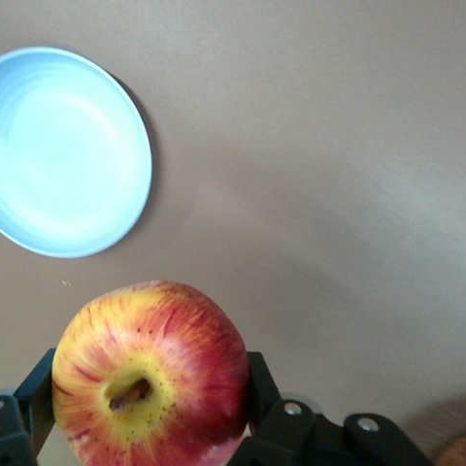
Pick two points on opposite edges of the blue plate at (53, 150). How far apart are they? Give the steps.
True size ≈ 20.1 cm
Edge pixels: (4, 54), (102, 249)
Size in the image = √((102 - 4)² + (249 - 54)²) = 218 px
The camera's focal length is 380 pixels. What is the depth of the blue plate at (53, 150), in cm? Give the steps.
Depth = focal length × true size / size in the image = 380 × 20.1 / 218 = 35.0 cm
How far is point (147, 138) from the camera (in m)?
0.342
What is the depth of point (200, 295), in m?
0.129
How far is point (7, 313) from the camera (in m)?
0.464
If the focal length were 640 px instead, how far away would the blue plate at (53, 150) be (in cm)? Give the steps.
Depth = focal length × true size / size in the image = 640 × 20.1 / 218 = 59.0 cm
